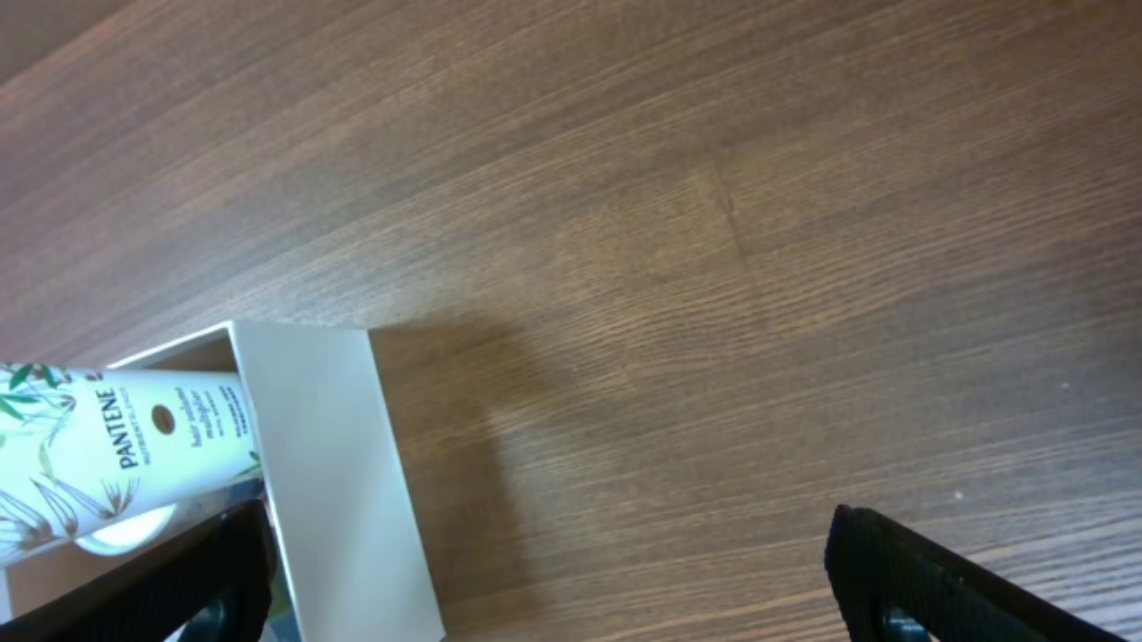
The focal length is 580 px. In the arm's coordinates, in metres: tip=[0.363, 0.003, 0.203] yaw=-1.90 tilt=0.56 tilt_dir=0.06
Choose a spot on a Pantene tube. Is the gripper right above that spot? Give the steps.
Pantene tube: pixel (125, 439)
Where the gripper would land: (663, 417)
Offset right in the image ≈ -0.178 m
Offset up in the image ≈ 0.001 m
Image right, in the arm's axes = (cos(yaw), sin(yaw)) = (cos(-1.90), sin(-1.90)) = (-0.323, -0.946)
Image up, in the arm's axes = (-sin(yaw), cos(yaw)) = (0.946, -0.323)
Move = offset right × image right + offset up × image up = -0.178 × (-0.323, -0.946) + 0.001 × (0.946, -0.323) = (0.058, 0.168) m
Goal = tip + move = (0.363, 0.003) + (0.058, 0.168) = (0.421, 0.171) m
Length of the move = √(0.058² + 0.168²) = 0.178 m
Lined up (within 0.02 m)? 0.178 ≥ 0.02, so no
